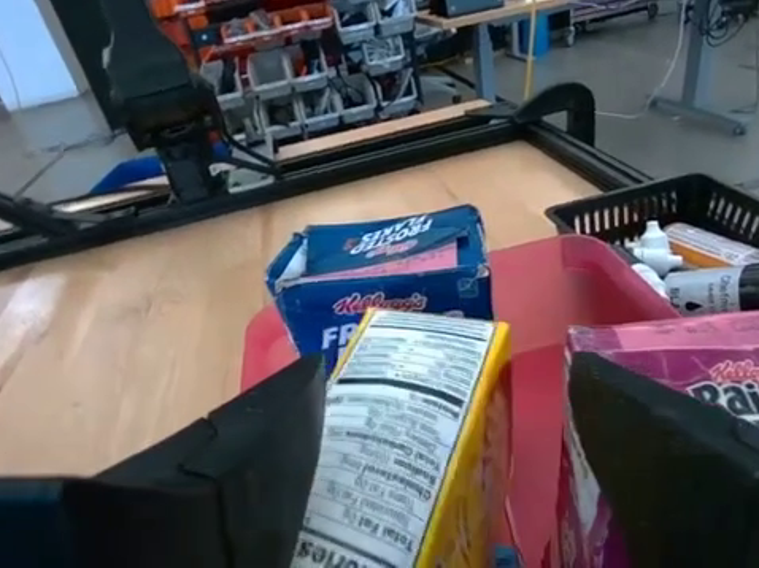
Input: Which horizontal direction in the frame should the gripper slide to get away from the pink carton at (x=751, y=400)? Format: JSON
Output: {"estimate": "left"}
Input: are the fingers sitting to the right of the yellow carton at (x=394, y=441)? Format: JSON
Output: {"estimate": true}
